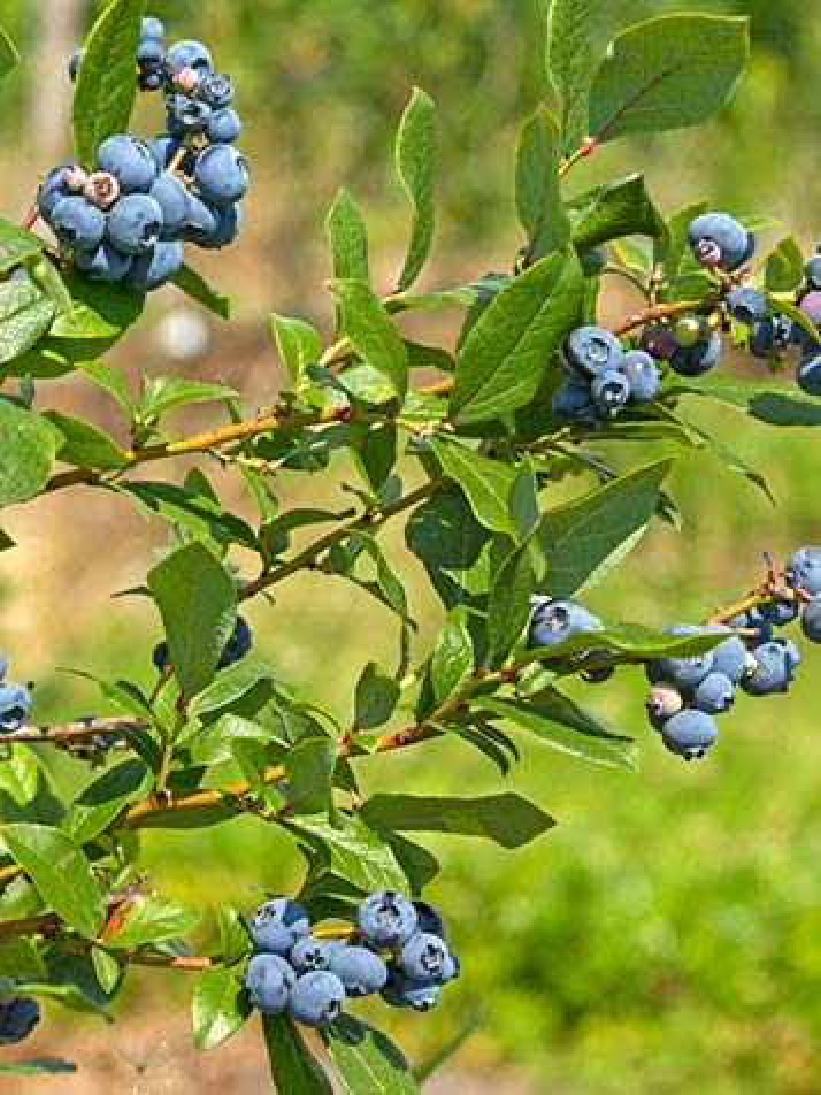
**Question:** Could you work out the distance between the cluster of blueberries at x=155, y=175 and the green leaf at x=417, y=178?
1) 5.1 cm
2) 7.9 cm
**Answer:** 2

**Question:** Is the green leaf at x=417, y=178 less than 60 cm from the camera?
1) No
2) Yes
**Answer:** 1

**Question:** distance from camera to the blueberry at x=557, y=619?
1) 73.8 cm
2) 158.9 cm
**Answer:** 1

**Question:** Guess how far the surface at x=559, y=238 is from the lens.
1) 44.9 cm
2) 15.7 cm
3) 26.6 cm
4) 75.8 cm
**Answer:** 4

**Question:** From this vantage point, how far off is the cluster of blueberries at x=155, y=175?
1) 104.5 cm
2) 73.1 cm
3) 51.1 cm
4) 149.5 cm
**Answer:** 2

